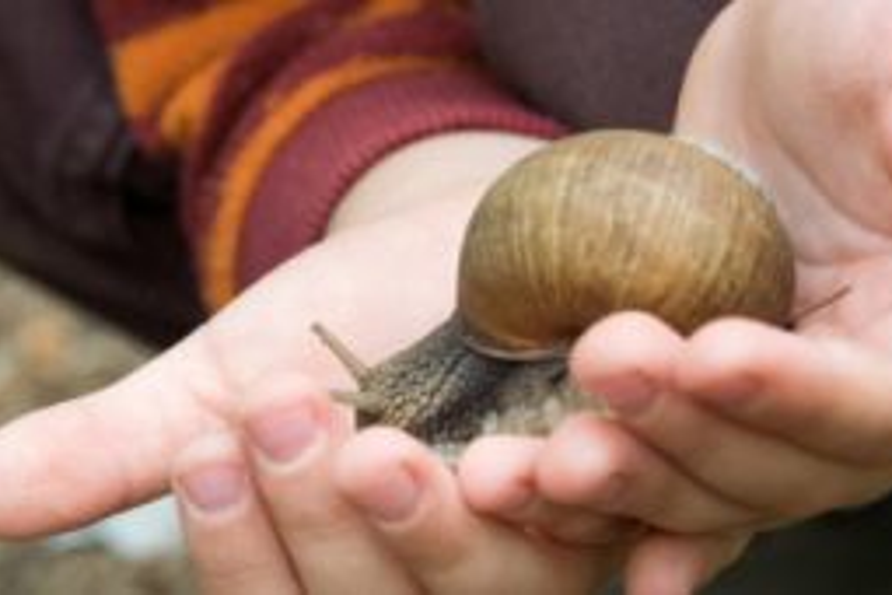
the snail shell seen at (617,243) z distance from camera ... 49.2 cm
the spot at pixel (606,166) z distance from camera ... 49.4 cm
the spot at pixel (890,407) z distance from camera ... 44.4 cm
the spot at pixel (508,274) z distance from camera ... 50.0 cm
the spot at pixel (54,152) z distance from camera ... 67.4 cm
